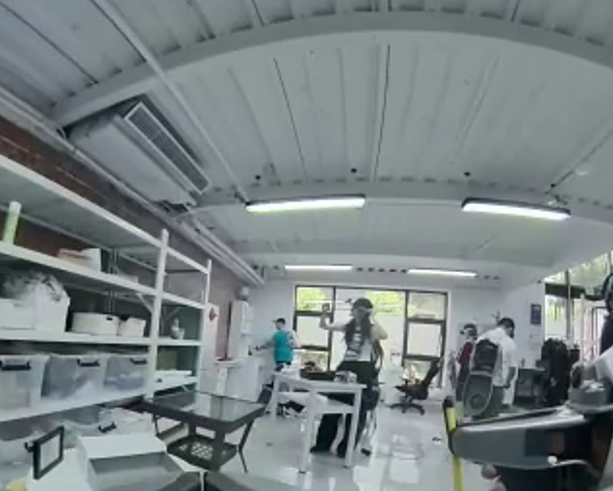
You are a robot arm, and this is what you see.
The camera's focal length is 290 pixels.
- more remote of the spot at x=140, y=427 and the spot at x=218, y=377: the spot at x=218, y=377
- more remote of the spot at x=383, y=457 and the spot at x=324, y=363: the spot at x=324, y=363
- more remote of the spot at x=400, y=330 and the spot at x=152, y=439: the spot at x=400, y=330
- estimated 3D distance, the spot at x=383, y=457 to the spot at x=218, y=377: 233 cm
